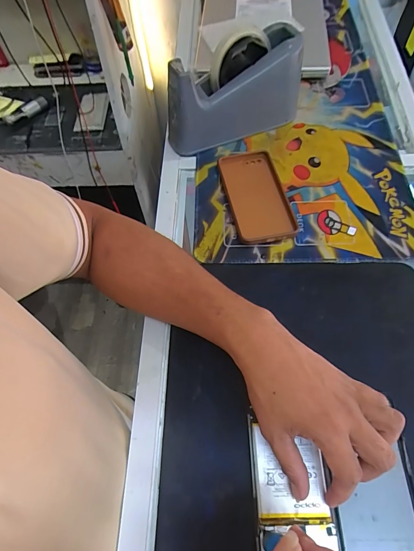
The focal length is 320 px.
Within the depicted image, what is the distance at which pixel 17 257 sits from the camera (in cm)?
27.6

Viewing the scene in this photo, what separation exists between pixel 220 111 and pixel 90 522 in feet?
1.686

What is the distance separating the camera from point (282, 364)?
0.845ft

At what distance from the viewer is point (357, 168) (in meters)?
0.486

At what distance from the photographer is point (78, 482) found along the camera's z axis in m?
0.210

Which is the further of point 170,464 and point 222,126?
point 222,126

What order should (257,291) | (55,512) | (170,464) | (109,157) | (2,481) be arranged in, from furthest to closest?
(109,157) > (257,291) > (170,464) > (55,512) > (2,481)

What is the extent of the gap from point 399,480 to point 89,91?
3.882ft

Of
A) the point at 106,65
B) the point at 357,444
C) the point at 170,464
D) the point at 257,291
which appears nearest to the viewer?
the point at 357,444

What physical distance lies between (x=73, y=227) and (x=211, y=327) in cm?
16.7

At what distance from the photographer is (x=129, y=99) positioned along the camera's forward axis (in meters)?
0.979

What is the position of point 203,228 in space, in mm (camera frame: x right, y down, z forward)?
(-3, -53, 443)

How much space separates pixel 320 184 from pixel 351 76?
0.257 m

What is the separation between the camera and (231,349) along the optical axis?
11.05 inches

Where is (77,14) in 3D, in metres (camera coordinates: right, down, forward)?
(-0.344, -0.670, 1.006)

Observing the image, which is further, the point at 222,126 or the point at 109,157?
the point at 109,157

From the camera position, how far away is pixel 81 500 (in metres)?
0.210

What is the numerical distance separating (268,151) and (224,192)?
9.8cm

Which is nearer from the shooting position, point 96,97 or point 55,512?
point 55,512

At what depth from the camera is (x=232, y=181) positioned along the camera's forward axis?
0.489 metres

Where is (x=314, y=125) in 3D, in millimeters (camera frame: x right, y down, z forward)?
(170, -219, 540)

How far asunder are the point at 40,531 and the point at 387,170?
561mm

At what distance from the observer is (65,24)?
1.008 meters
